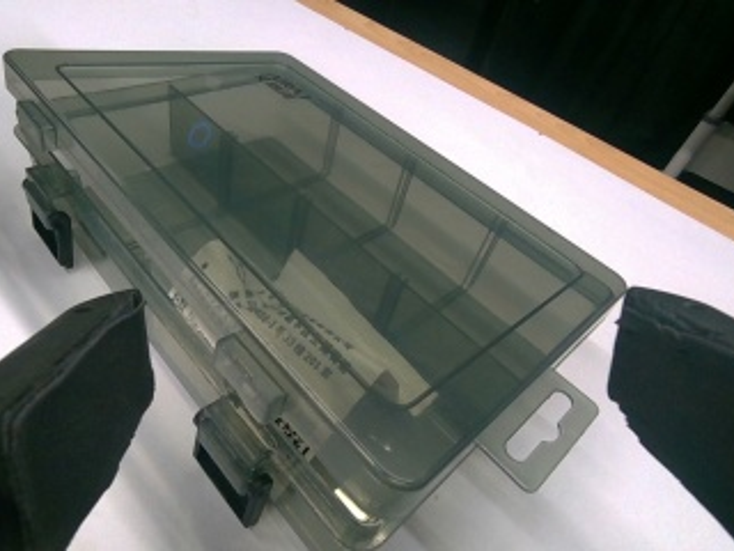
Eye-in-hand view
The surface at (608, 228) appears at a camera distance of 11.7 inches.
Between the surface at (586, 384) and the surface at (79, 322), the one lying at greater depth is the surface at (586, 384).
Of the surface at (147, 393) and the surface at (716, 53), the more remote from the camera is the surface at (716, 53).
From the lens, the surface at (56, 290) is about 6.9 inches away.
The camera sees the surface at (714, 145) at a depth of 54.8 inches.
